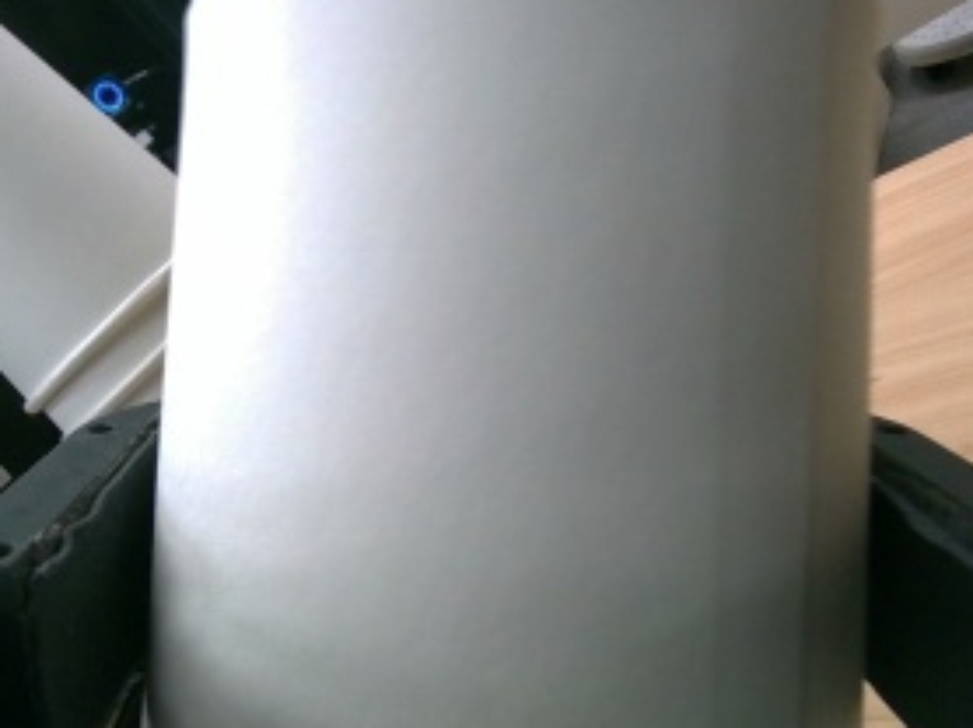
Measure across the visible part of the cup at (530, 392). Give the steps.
Actual size ≈ 6.6 cm
Edge pixels: (167, 381), (867, 403)
Size in the image = sqrt((867 - 167)^2 + (403 - 381)^2) = 700 px
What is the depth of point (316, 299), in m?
0.063
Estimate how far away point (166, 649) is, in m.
0.075
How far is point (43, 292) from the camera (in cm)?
20.8
